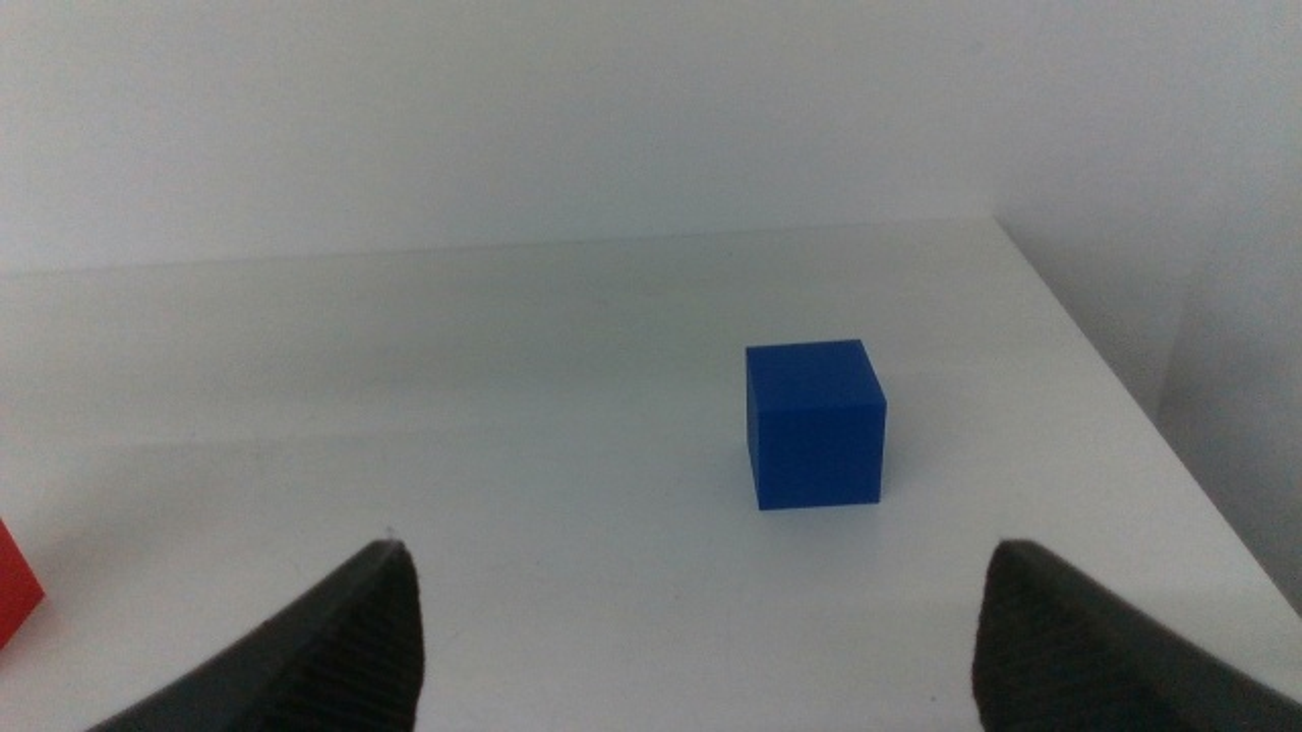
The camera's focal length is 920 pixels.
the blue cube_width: 2.1 inches
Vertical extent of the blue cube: 2.1 inches
